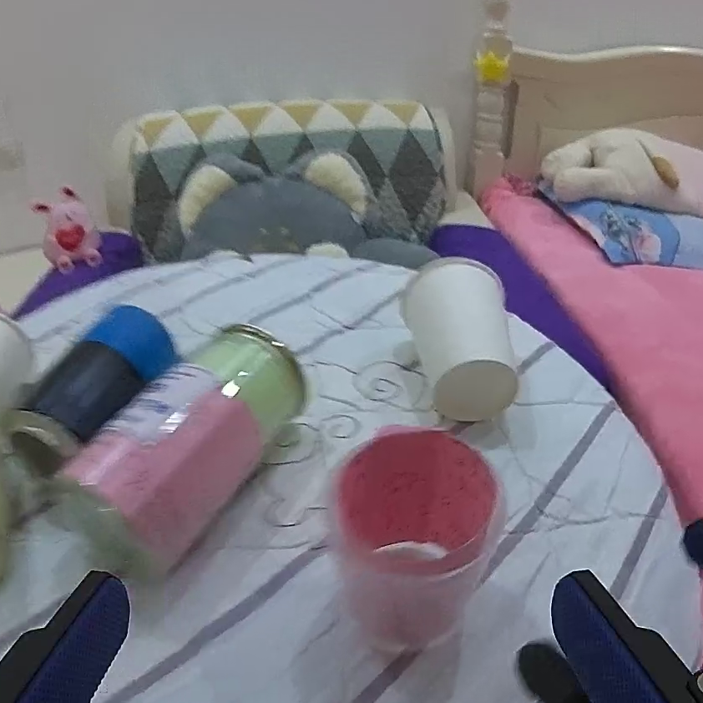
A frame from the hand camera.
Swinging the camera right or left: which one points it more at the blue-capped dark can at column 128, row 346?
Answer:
left
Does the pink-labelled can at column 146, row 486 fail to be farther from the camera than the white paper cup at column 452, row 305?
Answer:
yes
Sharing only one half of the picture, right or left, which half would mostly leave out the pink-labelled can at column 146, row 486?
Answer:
right
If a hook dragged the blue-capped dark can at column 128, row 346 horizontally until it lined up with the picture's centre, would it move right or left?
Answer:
right
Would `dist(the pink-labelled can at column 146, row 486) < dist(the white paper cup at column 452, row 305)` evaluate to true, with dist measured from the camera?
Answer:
yes
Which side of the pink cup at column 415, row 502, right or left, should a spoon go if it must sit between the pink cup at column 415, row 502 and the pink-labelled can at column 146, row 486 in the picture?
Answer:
left
